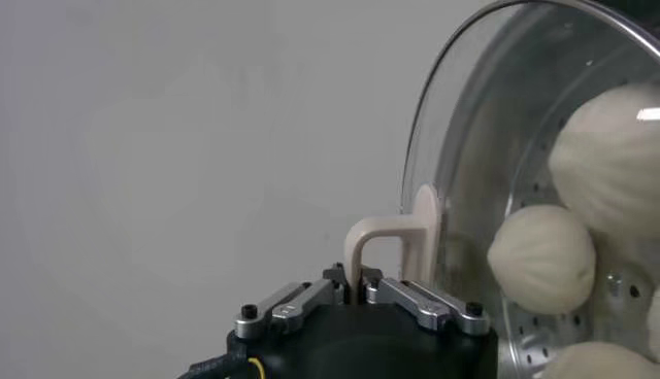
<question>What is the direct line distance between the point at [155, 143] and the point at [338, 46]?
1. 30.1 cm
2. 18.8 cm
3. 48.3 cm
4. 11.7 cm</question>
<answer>1</answer>
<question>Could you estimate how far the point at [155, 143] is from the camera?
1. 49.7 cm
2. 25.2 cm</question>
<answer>1</answer>
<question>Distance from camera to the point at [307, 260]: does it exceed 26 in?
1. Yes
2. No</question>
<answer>2</answer>
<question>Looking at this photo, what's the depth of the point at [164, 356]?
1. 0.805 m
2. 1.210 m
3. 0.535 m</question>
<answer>3</answer>
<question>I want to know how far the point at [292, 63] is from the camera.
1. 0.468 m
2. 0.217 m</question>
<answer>1</answer>
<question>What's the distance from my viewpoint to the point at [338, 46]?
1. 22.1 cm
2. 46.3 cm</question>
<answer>2</answer>
